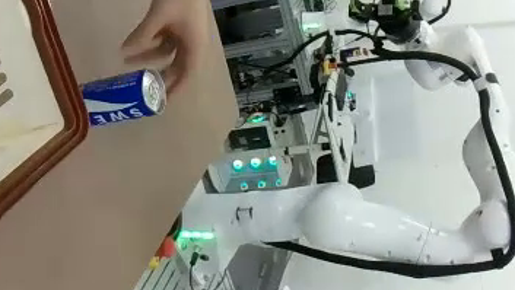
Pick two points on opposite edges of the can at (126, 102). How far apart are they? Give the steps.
Real size ≈ 5.0 cm
Opposite edges: (120, 74), (130, 118)
Size in the image = √((130 − 120)² + (118 − 74)²) = 45 px
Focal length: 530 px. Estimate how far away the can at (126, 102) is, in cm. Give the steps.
Depth = focal length × real size / size in the image = 530 × 5.0 / 45 = 58.9 cm
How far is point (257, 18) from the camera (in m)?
2.85
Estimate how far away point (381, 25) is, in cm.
102.1
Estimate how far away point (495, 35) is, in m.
3.72
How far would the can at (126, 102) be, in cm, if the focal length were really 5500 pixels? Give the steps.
Depth = focal length × real size / size in the image = 5500 × 5.0 / 45 = 611.1 cm
